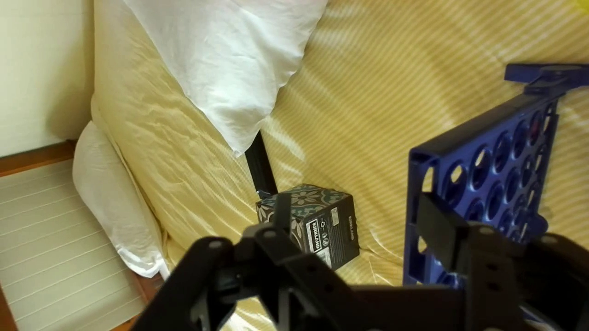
### how far away is the spot at pixel [89, 271] from the camera in this shot
I need it in centimetres. Digits only.
148.4

### Quick sanity check: the spot at pixel [401, 134] more than 30cm out from the camera?
yes

### How far away from the viewer does the spot at pixel [391, 71] sit, in centimetres? Digits only.
40.9

